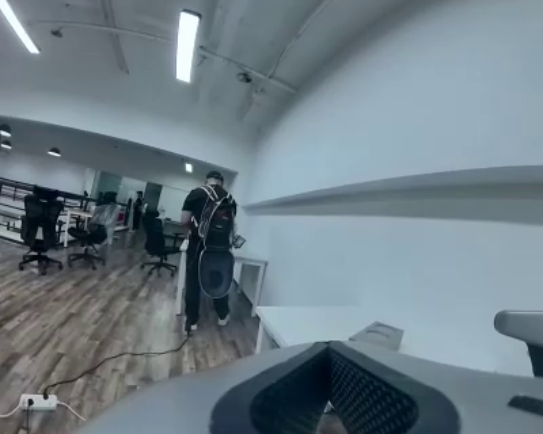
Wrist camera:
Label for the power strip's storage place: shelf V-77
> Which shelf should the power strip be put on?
Shelf V-77
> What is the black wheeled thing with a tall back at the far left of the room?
Chair
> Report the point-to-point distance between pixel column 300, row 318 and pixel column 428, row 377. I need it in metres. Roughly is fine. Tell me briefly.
Straight line: 0.9 meters.
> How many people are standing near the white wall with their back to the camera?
There is one person standing there.
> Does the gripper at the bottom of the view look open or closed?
I can't tell from this view.
